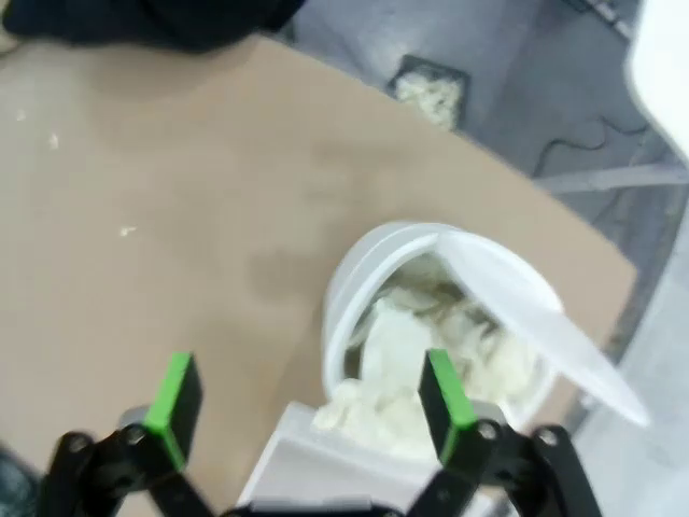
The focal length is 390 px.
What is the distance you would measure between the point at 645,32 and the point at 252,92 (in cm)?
47.8

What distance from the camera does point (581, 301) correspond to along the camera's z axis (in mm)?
347

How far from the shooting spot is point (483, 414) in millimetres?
102

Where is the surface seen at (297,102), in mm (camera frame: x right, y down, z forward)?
(-39, -137, 306)

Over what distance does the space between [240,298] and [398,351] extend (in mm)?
172

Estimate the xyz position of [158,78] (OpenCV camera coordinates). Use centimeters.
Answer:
(-16.5, -16.9, 29.4)

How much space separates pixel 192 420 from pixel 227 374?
238 millimetres

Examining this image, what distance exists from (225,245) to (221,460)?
22.3 cm

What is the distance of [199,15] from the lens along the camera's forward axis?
0.243m

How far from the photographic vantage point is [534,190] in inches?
12.89

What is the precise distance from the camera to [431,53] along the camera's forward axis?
1.138 meters

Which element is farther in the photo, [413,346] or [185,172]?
[185,172]

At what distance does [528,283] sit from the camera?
18.9 cm

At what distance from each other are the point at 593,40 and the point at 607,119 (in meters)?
0.337

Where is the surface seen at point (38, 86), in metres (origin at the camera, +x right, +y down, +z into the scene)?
(-0.316, -0.187, 0.283)

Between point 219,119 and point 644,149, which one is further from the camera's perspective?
point 644,149

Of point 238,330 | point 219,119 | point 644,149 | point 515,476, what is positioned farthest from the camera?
point 644,149

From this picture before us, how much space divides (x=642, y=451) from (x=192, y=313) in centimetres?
143.7

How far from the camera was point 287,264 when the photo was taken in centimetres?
32.7

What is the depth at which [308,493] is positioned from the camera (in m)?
0.365

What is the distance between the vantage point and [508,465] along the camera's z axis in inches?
3.47

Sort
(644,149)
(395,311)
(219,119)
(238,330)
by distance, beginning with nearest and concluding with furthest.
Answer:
(395,311)
(219,119)
(238,330)
(644,149)

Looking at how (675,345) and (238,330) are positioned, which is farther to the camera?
(675,345)
